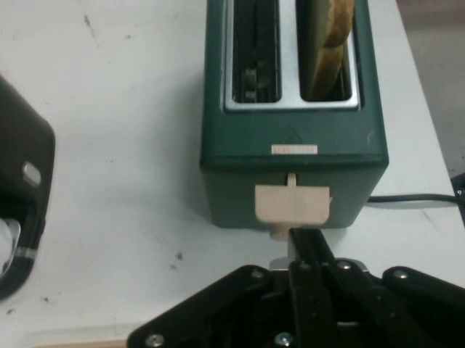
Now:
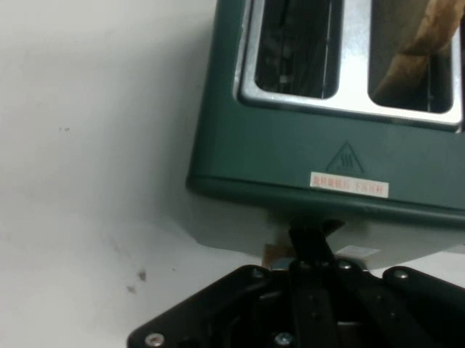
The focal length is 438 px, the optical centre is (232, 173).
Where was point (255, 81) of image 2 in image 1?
[232, 99]
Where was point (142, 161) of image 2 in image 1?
[167, 175]
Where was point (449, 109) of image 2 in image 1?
[350, 98]
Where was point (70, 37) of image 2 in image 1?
[104, 95]
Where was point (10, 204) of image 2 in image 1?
[77, 219]
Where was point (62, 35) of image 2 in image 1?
[98, 94]
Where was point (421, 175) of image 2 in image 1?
[336, 138]
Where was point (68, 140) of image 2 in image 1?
[112, 168]
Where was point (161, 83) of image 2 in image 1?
[174, 118]
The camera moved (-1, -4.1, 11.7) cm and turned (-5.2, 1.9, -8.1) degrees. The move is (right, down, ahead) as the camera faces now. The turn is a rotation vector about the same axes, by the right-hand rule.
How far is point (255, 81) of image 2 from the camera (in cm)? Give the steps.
Match in image 1: (232, 99)
Lens distortion: small
Without the rotation = (232, 99) rotated by (5.2, -1.9, 8.1) degrees = (231, 57)
Shift in x = 231 - 255 = -24 px
Pixels from centre = 231 - 232 = -1 px
Depth = (focal length * move right - pixels from centre * move ahead) / shift = (438 * (-1) - (-1) * 11.7) / (-24) = (-438 - (-11.7)) / (-24) = -426.3 / (-24) = 17.8 cm
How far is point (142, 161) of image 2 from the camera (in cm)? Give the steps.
Match in image 1: (167, 175)
Lens distortion: small
Without the rotation = (167, 175) rotated by (5.2, -1.9, 8.1) degrees = (155, 125)
Shift in y = 125 - 161 = -36 px
Pixels from centre = 125 - 173 = -48 px
Depth = (focal length * move down - pixels from centre * move ahead) / shift = (438 * (-4.1) - (-48) * 11.7) / (-36) = (-1795.8 - (-561.6)) / (-36) = -1234.2 / (-36) = 34.3 cm
